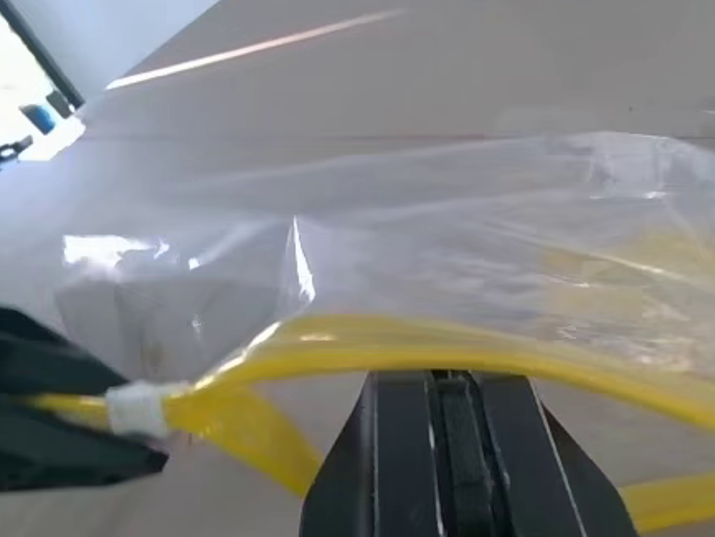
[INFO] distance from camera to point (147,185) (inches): 17
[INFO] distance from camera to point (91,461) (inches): 5
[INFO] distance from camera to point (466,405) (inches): 3
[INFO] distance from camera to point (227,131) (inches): 18
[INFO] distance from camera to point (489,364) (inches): 3
